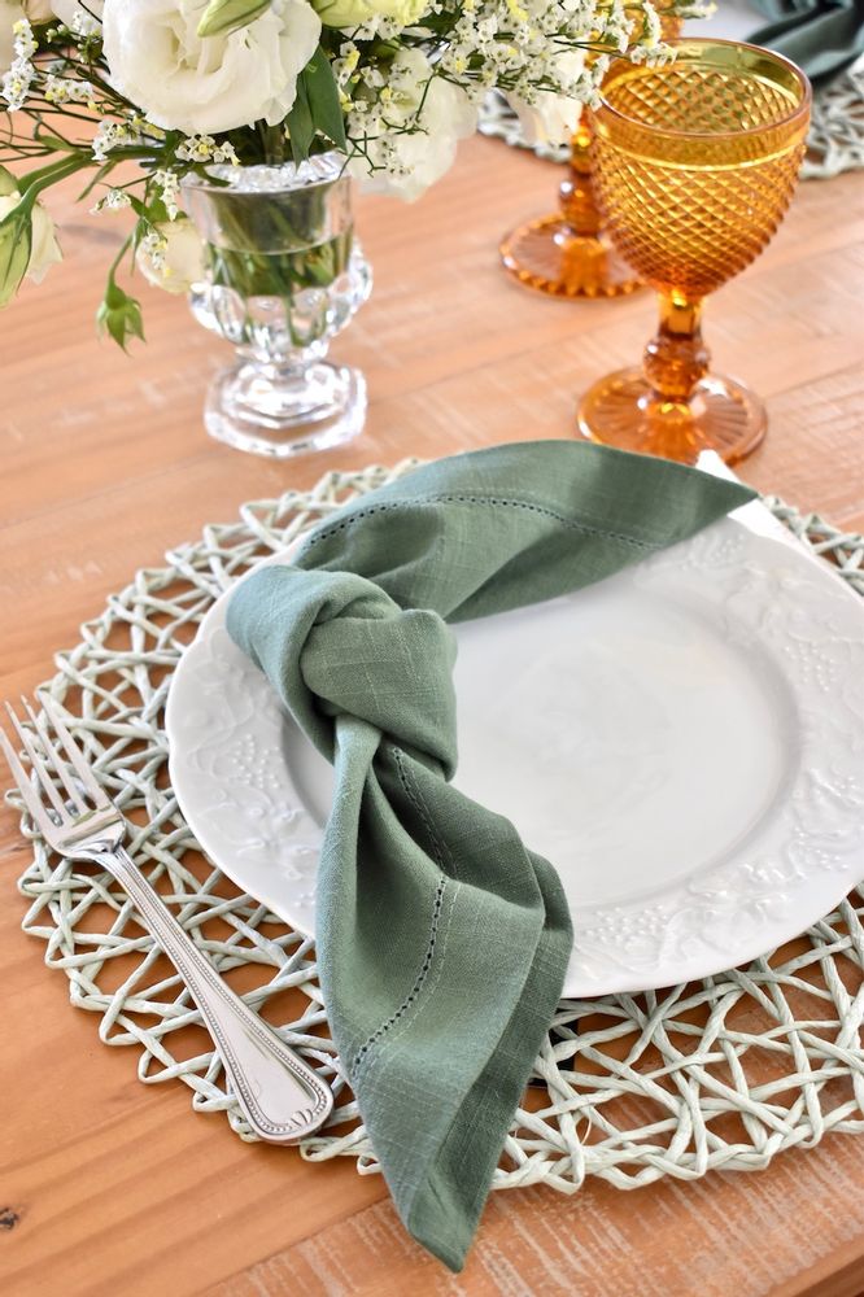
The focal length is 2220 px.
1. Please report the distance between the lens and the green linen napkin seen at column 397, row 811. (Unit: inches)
Approximately 30.9 in.
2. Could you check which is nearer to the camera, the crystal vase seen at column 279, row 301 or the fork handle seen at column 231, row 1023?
Pretty sure it's the fork handle.
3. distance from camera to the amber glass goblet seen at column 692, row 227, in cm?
The amber glass goblet seen at column 692, row 227 sits about 93.9 cm away.
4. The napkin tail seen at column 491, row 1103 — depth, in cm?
The napkin tail seen at column 491, row 1103 sits about 72.7 cm away.
